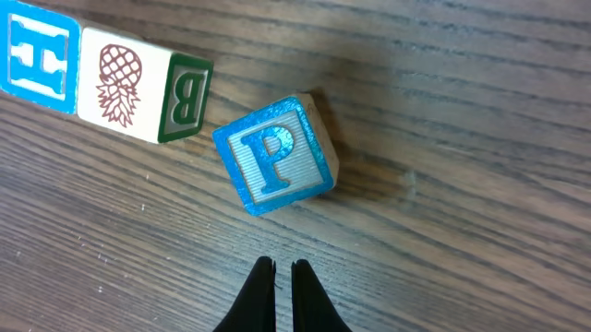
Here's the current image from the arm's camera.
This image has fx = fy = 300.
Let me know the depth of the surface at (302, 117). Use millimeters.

85 mm

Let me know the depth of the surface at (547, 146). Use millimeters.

102 mm

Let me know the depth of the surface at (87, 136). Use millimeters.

136 mm

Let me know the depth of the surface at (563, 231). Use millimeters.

107 mm

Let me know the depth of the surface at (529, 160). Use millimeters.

104 mm

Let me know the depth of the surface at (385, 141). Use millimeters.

111 mm

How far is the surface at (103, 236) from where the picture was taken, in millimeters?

147 mm

